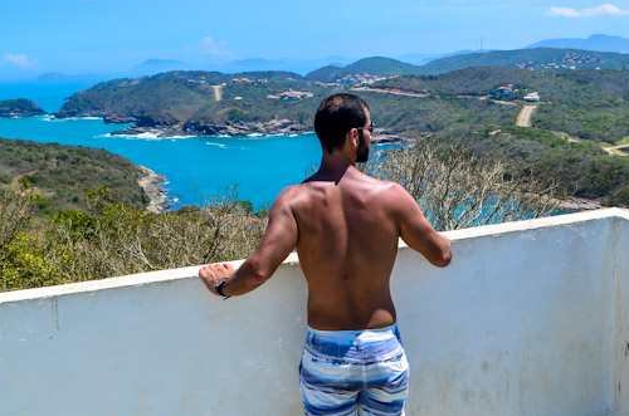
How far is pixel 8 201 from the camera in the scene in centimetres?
951

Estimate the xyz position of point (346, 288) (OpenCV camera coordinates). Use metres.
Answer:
(0.09, 0.22, 1.76)

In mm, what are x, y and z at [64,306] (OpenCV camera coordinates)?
(-700, 274, 1799)

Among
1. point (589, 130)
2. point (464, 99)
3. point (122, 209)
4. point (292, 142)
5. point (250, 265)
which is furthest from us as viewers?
point (292, 142)

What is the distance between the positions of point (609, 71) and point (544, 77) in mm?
11409

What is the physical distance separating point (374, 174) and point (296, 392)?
10213mm

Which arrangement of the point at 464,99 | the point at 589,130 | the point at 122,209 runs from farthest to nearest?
the point at 464,99
the point at 589,130
the point at 122,209

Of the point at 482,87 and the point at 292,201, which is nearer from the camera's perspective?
the point at 292,201

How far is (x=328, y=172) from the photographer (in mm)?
1777

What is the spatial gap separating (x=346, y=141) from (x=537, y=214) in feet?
34.2

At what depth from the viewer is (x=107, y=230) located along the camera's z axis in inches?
351

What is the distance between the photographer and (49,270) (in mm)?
5744

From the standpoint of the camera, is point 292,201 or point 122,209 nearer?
point 292,201

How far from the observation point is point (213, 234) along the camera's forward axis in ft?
26.2

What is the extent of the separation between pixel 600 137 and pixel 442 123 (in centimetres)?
1091

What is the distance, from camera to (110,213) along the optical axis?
9.65 m

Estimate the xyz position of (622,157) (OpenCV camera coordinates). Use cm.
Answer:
(1613, -265, 3307)

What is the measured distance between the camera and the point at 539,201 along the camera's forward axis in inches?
446

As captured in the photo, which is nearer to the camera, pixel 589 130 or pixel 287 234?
pixel 287 234

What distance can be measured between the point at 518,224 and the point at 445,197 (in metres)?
8.61

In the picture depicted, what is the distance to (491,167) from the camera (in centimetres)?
1370

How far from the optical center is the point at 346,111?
1737 mm

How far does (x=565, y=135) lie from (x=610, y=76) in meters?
37.0
